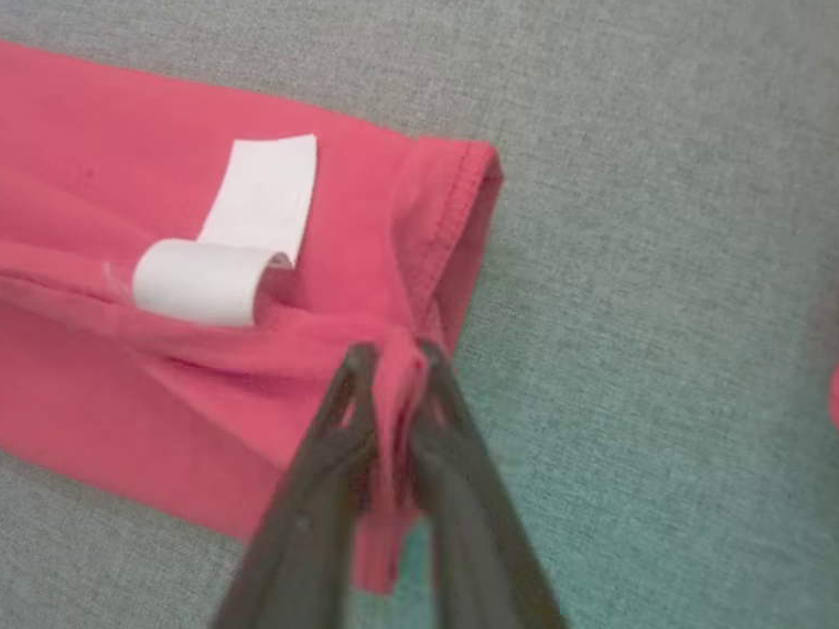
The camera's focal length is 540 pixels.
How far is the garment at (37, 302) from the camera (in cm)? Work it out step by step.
Physical size ≈ 12.5 cm
Endpoints: (5, 449), (91, 64)
Apparent size = √((91 - 5)² + (449 - 64)²) = 394 px
Depth = focal length · physical size / apparent size = 540 · 12.5 / 394 = 17.1 cm
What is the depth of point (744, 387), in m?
0.134
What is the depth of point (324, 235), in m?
0.136
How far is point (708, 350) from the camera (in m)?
0.137
